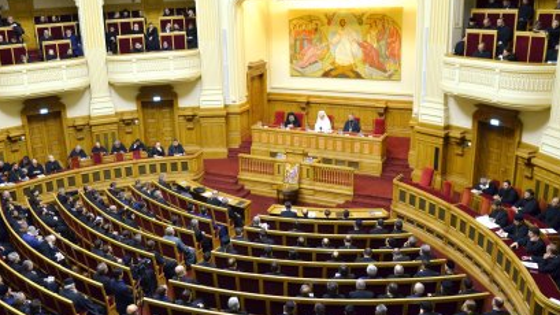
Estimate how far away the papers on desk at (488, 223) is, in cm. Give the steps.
Edge pixels: (478, 215), (497, 228)
True size: about 36.9 cm
Size in the image = sqrt((497 - 478)^2 + (228 - 215)^2) = 23 px
Focal length: about 520 px
Distance = focal length * true size / size in the image = 520 * 36.9 / 23 = 834.3 cm
